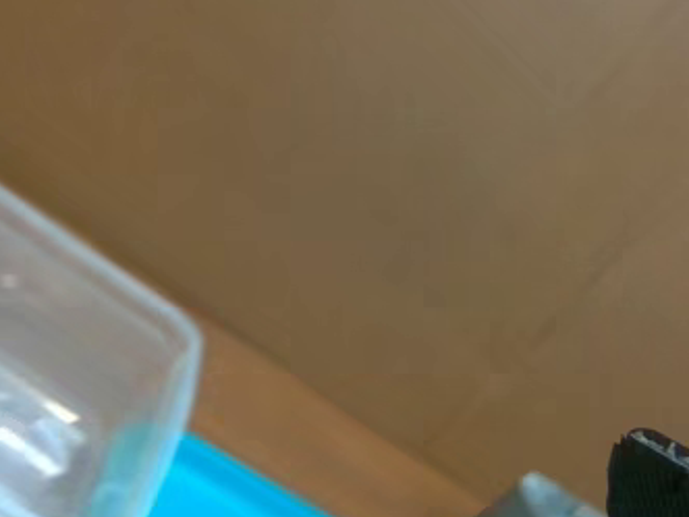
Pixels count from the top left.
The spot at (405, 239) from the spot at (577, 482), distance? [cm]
34.0 centimetres
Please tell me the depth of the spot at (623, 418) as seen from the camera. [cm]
72.5 centimetres
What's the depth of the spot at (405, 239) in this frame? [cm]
63.8 centimetres
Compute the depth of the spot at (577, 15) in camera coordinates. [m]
0.571 metres
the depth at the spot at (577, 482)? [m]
0.753 metres
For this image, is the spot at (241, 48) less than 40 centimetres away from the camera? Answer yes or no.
No
